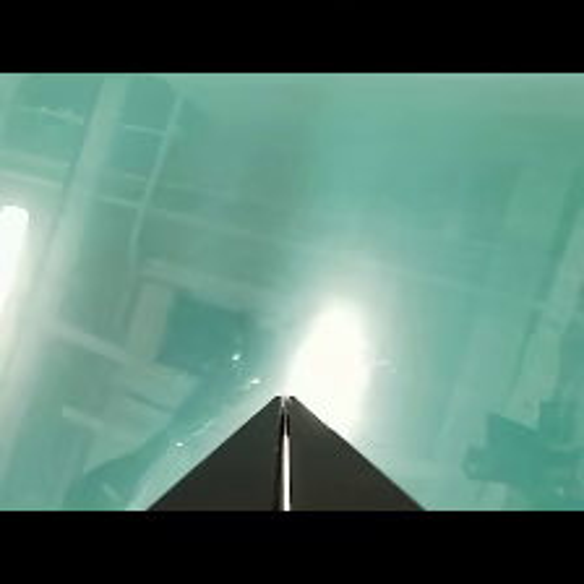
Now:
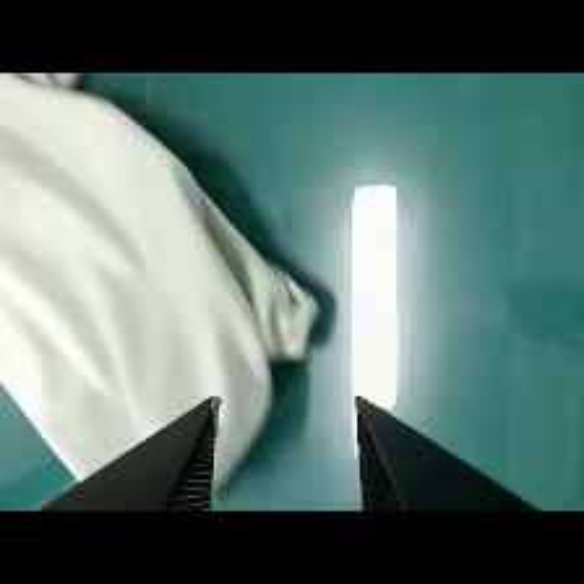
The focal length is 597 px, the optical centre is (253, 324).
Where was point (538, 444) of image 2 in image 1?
out of view
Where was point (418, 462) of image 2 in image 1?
on the gripper
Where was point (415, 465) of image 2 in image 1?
on the gripper
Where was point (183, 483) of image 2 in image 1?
on the gripper
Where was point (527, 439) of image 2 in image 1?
out of view
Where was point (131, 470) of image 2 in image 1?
on the gripper
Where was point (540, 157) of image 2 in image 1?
out of view
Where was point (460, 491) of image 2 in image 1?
on the gripper
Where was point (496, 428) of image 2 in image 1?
out of view
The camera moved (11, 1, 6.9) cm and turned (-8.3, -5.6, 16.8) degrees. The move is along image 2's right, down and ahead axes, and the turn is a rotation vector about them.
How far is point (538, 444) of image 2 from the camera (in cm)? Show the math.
In image 1: out of view, so can't triangulate
Depth by eye ≈ 29.0 cm
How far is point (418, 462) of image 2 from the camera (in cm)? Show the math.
In image 1: it moves with the camera, so can't triangulate
Depth by eye ≈ 12.6 cm
